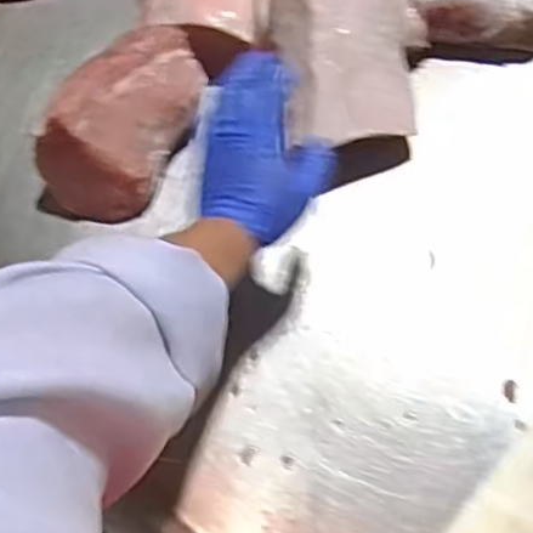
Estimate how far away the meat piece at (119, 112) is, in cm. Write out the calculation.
Endpoints: (169, 26), (66, 219)
Physical size ~ 20.1 cm
Size in pixels = sqrt((169 - 66)**2 + (219 - 26)**2) = 219 px
Focal length ~ 770 px
Depth = focal length * physical size / size in pixels = 770 * 20.1 / 219 = 70.7 cm
